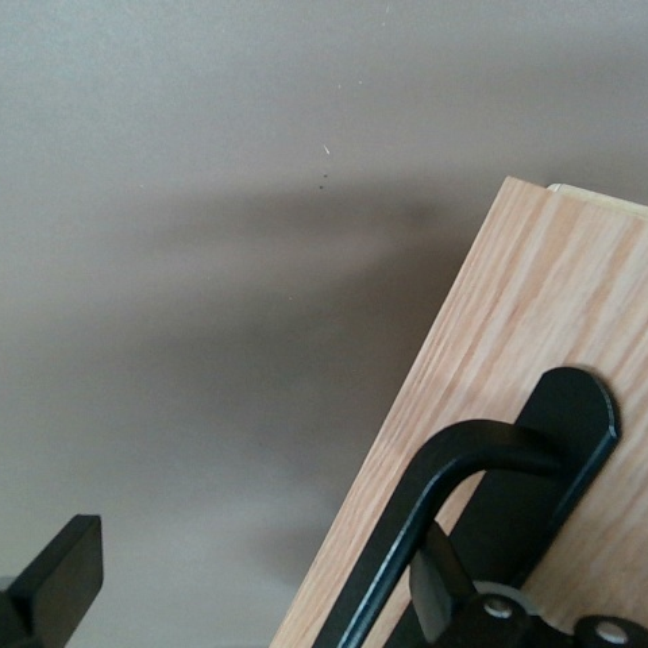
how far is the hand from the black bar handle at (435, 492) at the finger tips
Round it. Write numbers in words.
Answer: Six centimetres
